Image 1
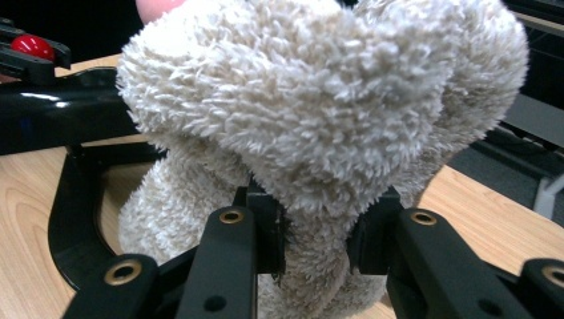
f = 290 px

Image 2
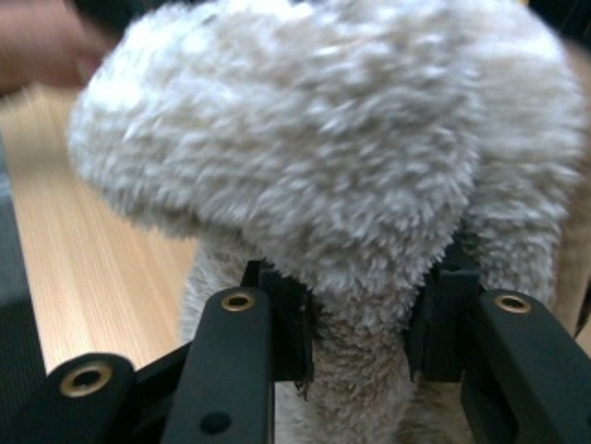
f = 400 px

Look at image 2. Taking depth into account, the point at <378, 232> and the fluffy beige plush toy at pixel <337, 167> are 0.014 metres apart.
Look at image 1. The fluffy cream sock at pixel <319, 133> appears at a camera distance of 0.070 metres.
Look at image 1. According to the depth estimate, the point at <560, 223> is 1.291 metres from the camera.
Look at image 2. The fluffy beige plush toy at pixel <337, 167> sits 0.069 metres from the camera.
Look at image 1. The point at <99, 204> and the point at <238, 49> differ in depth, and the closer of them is the point at <238, 49>.
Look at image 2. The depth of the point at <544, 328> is 0.063 metres.
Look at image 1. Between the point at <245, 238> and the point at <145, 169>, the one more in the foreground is the point at <245, 238>.
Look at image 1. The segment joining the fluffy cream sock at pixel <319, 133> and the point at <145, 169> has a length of 0.354 metres.
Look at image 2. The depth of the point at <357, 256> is 0.075 metres.
